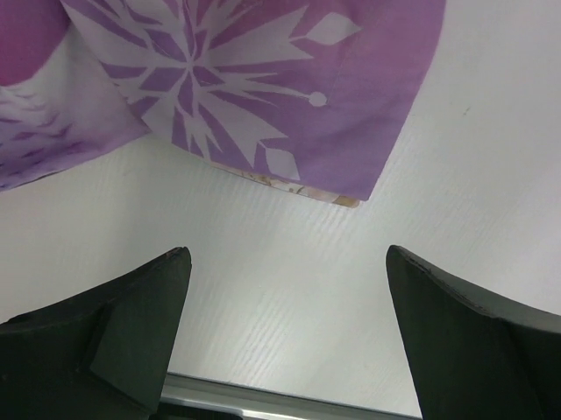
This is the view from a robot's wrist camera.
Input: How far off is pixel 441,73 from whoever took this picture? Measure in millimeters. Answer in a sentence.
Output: Relative to the camera, pixel 441,73 sits at a depth of 190 millimeters.
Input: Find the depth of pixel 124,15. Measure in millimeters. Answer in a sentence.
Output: The camera is separated from pixel 124,15 by 139 millimeters.
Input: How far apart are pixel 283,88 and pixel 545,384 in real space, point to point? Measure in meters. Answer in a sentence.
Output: distance from pixel 283,88 to pixel 545,384 is roughly 0.165 meters
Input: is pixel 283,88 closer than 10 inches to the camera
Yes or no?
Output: Yes
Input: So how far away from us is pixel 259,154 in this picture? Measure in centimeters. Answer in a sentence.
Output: The z-distance from the camera to pixel 259,154 is 20.0 centimeters.
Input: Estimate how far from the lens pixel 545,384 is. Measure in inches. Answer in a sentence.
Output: The distance between the lens and pixel 545,384 is 2.3 inches.
